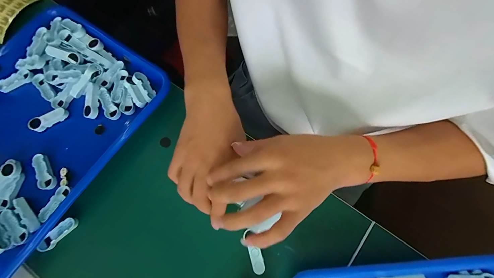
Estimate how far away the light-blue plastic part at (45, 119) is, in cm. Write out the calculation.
Opposite edges: (29, 128), (68, 111)
True span ~ 6.1 cm
Apparent span = sqrt((68 - 29)**2 + (128 - 111)**2) = 43 px
Focal length ~ 230 px
Distance = focal length * true span / apparent span = 230 * 6.1 / 43 = 32.6 cm
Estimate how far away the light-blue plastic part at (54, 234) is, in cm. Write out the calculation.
Opposite edges: (38, 251), (75, 218)
True span ~ 6.0 cm
Apparent span = sqrt((75 - 38)**2 + (251 - 218)**2) = 50 px
Distance = focal length * true span / apparent span = 230 * 6.0 / 50 = 27.6 cm
